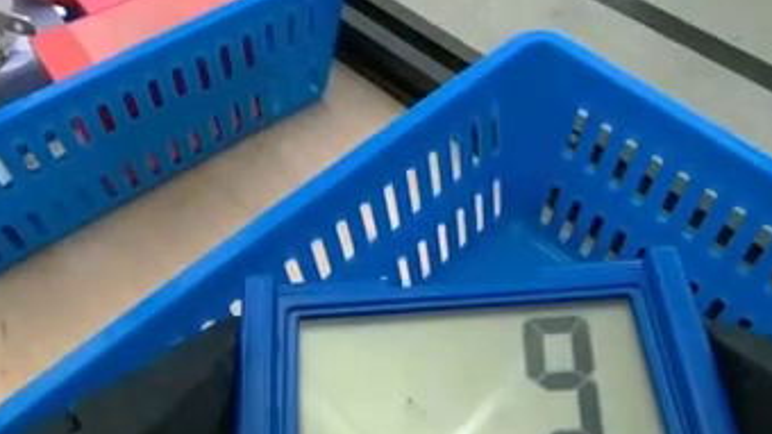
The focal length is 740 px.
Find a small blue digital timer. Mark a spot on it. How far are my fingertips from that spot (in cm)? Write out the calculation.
Where the fingertips would meet: at (464, 340), depth ~ 10.9 cm
Small blue digital timer: at (489, 410), depth ~ 9.3 cm
Ahead = object depth - fingertip depth = 9.3 - 10.9 = -1.6 cm
Right of the fingertips ~ 0.2 cm
Down from the fingertips ~ 0.6 cm
Distance = sqrt(ahead**2 + right**2 + down**2) = sqrt((-1.6)**2 + 0.2**2 + 0.6**2) = 1.7 cm
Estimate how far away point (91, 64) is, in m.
0.189
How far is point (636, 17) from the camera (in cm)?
158.8
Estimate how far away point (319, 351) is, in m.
0.097
